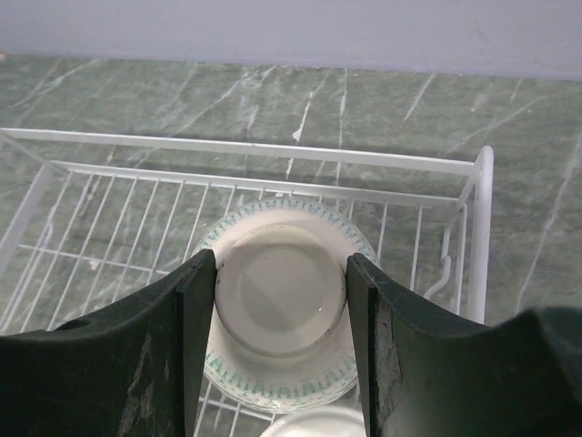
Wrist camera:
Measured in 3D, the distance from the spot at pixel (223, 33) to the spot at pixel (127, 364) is 41 centimeters.
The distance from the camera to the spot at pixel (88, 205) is 40 centimeters.
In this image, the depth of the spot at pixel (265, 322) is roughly 14 centimeters.
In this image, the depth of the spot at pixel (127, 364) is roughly 7 centimeters.
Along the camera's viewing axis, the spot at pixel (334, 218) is 16 centimeters out.
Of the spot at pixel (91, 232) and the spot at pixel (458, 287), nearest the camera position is the spot at pixel (458, 287).
